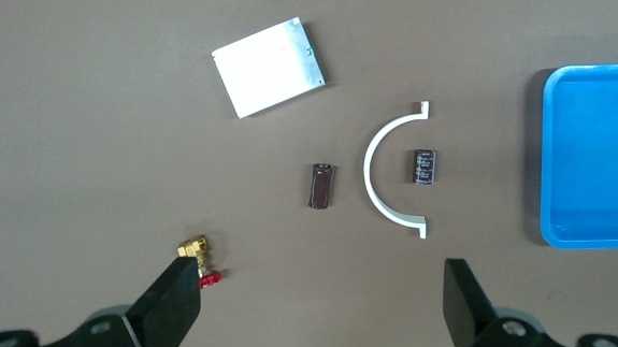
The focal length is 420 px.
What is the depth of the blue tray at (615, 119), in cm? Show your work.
True span ~ 26.2 cm
Edges: (614, 64), (614, 247)
Span in the image = 247 - 64 = 183 px
Depth = focal length * true span / span in the image = 420 * 26.2 / 183 = 60.1 cm
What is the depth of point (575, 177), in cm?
61.4
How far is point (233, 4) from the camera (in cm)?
59.9
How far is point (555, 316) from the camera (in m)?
0.64
